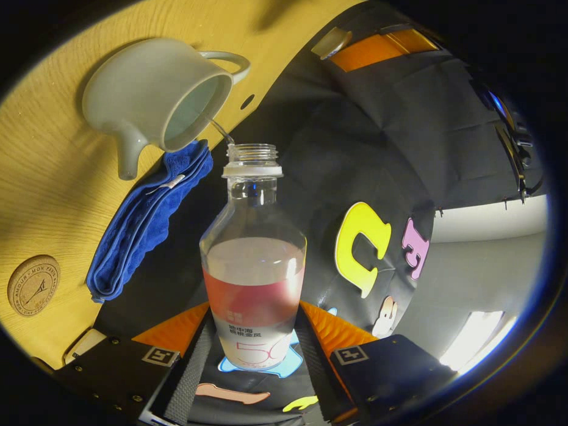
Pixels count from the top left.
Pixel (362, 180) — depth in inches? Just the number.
23.7

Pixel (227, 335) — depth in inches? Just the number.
3.9

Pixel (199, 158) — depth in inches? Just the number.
11.9

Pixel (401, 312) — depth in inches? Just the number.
35.0

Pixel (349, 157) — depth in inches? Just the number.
22.5

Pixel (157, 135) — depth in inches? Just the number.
2.6

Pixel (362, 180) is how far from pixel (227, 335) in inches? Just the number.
24.3

